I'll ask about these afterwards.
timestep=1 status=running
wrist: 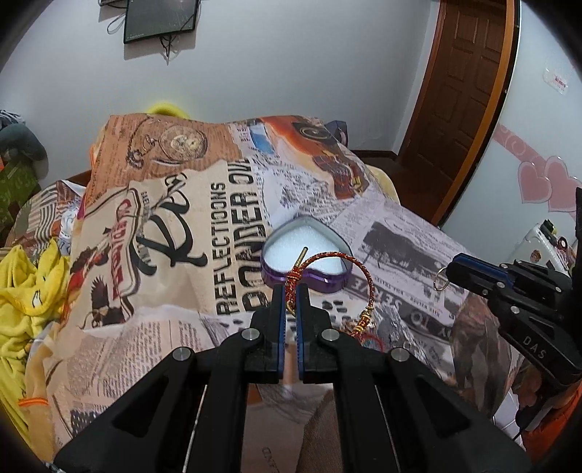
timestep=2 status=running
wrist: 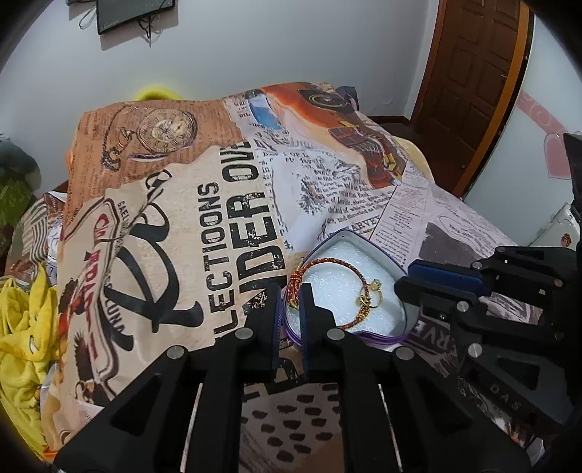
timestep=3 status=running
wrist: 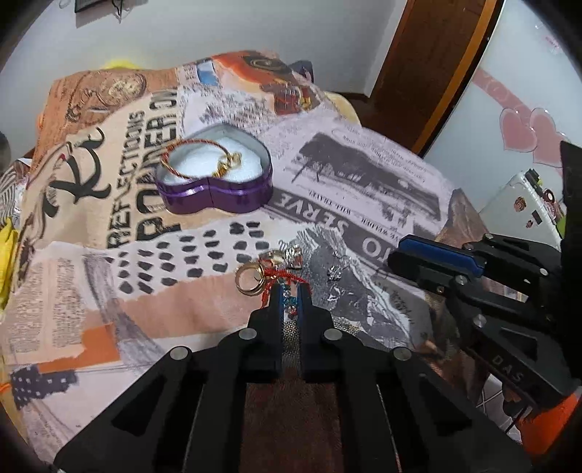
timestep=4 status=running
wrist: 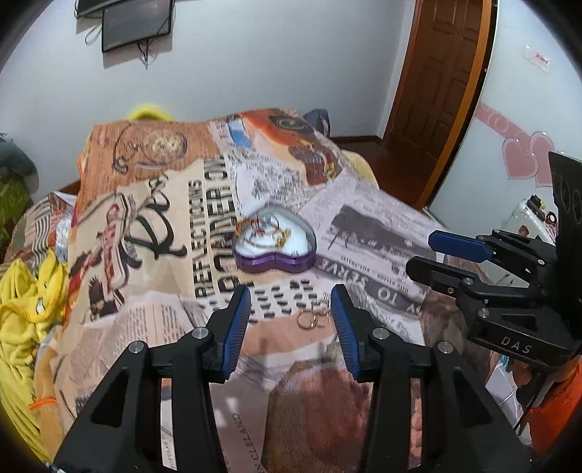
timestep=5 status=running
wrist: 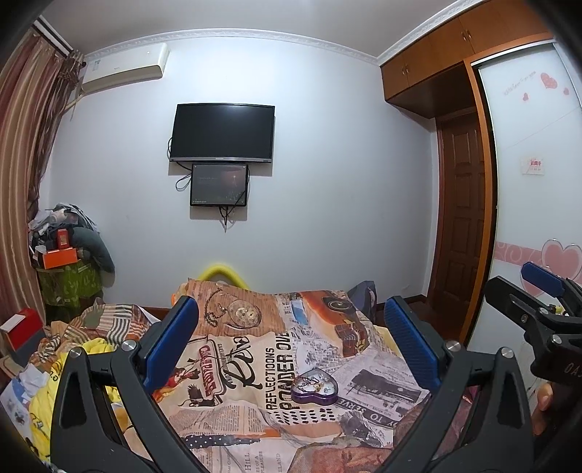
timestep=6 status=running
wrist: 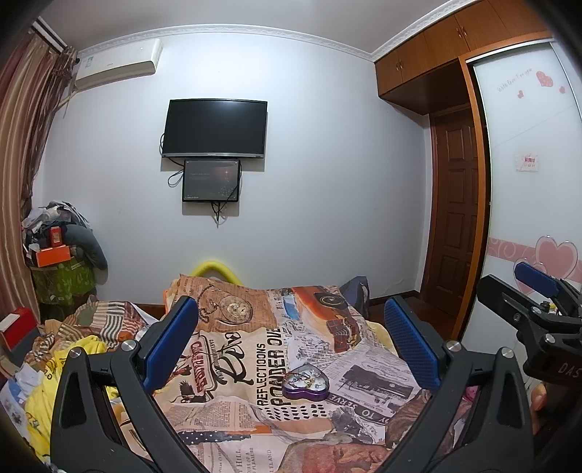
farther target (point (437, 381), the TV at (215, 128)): TV at (215, 128)
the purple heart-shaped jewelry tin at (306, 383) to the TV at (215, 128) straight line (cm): 153.2
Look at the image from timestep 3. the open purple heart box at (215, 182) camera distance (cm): 16.0
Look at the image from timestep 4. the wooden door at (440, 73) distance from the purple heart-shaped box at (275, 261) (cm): 204.3
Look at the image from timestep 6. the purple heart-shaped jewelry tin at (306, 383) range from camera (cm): 40.7
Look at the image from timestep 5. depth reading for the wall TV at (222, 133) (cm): 139.4
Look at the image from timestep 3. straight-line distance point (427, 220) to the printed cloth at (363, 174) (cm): 8.1
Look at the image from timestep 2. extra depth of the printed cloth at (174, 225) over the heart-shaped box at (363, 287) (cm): 3.7
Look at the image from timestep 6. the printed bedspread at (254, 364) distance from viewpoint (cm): 48.4
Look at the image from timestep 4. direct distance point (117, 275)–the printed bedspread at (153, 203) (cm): 13.1
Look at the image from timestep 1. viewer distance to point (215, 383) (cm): 5.2
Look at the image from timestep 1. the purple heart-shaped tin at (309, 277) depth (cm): 23.0
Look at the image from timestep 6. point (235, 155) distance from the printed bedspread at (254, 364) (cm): 132.1
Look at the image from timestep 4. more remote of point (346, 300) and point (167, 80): point (167, 80)
